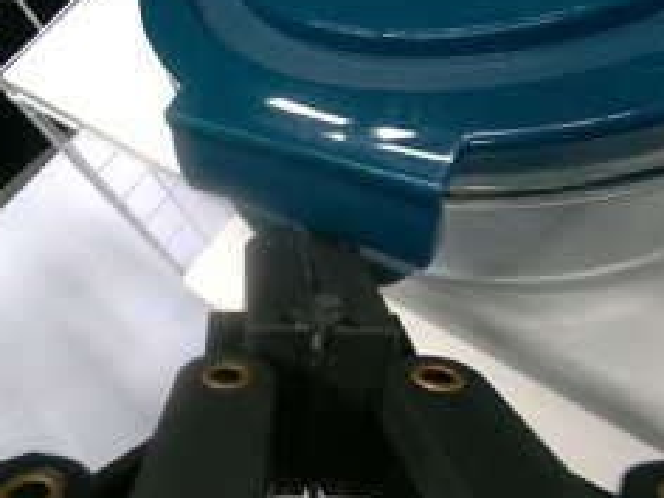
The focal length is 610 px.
measured depth of the teal lid at (513, 43): 0.091 m
viewer distance to pixel (243, 139): 0.096 m
viewer distance to pixel (133, 429): 0.369 m
est. distance pixel (271, 350) to the teal lid at (513, 43): 0.055 m
pixel (600, 184) depth: 0.092 m
pixel (341, 420) depth from viewpoint: 0.082 m
pixel (192, 316) vs pixel (271, 350) nearer camera: Pixel (271, 350)
